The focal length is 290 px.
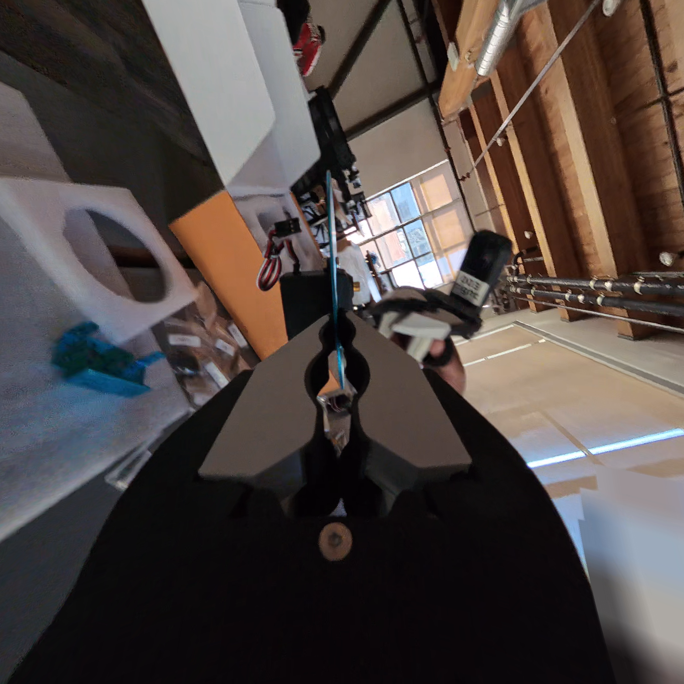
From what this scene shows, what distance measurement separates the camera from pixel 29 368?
168mm

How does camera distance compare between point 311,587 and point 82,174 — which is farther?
point 82,174

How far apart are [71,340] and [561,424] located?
3273 millimetres

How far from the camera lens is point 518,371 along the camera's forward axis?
3752 millimetres

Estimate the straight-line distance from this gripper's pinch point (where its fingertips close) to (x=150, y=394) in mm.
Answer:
184

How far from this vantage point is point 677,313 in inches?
91.66

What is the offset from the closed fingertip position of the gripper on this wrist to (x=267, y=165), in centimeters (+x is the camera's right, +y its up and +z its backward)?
(-12.6, 28.3, -33.1)

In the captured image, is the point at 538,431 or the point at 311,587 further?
the point at 538,431

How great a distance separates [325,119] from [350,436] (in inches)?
92.24

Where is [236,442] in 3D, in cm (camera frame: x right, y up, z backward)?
(-2.6, -2.5, -7.1)

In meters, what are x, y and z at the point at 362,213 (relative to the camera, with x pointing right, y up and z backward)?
(0.339, 2.095, -4.669)

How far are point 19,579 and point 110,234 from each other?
0.800ft

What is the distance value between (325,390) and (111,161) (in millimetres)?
353

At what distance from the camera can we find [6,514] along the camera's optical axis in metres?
0.141

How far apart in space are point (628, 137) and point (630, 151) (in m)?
0.124

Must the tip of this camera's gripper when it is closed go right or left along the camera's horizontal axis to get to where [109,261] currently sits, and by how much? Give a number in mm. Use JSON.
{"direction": "left", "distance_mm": 196}

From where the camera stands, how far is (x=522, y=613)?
42mm

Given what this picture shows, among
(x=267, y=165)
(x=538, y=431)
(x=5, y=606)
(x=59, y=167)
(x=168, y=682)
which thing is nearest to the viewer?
(x=168, y=682)

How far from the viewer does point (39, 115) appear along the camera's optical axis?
0.756ft

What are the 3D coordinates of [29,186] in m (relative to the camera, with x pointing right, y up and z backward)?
(-0.203, 0.101, -0.186)

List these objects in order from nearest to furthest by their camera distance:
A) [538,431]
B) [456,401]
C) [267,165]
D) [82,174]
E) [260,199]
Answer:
[456,401], [82,174], [260,199], [267,165], [538,431]

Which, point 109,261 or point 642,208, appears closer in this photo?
point 109,261

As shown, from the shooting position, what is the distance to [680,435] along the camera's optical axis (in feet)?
6.542

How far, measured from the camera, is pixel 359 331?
11.6 centimetres

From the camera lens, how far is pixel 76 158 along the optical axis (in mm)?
250

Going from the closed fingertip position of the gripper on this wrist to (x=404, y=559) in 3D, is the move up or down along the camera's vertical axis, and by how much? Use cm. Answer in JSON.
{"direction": "down", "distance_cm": 5.0}
